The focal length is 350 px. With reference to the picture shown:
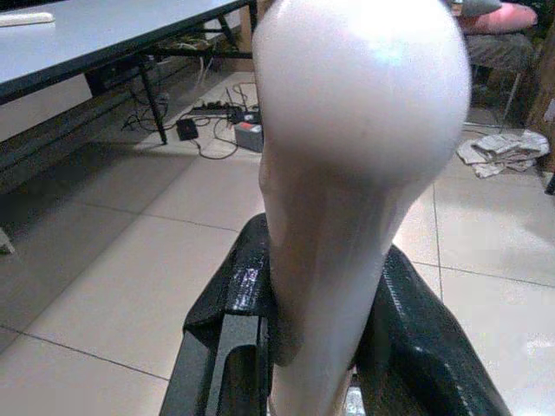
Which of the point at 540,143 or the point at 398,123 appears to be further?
the point at 540,143

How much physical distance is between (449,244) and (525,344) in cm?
33.0

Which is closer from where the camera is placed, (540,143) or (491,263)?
(491,263)

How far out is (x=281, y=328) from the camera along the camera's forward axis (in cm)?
6.5

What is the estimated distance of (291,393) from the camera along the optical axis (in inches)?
3.04

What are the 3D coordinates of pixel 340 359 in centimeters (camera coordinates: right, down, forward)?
(1.2, 3.0, 7.1)

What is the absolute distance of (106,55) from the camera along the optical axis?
62.8 cm

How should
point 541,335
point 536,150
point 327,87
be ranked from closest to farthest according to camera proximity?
point 327,87 < point 541,335 < point 536,150

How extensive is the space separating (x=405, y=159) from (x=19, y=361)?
43.02 inches

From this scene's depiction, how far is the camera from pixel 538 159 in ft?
4.497

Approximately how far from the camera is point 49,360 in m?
0.848

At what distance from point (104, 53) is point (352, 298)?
28.15 inches

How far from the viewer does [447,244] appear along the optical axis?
1.072m

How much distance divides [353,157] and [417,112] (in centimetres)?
1.3

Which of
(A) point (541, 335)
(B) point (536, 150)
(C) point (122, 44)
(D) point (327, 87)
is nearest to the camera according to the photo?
(D) point (327, 87)

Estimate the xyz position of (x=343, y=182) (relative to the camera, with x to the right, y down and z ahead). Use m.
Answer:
(0.011, -0.005, 0.061)

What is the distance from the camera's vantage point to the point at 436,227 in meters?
1.135

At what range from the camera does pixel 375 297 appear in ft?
0.223

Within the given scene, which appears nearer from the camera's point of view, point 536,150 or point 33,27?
point 33,27

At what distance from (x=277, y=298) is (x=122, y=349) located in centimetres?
94.2

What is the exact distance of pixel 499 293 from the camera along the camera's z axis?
3.042ft

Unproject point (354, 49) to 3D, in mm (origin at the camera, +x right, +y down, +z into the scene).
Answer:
(12, -26, 56)

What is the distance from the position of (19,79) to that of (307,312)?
0.611 metres
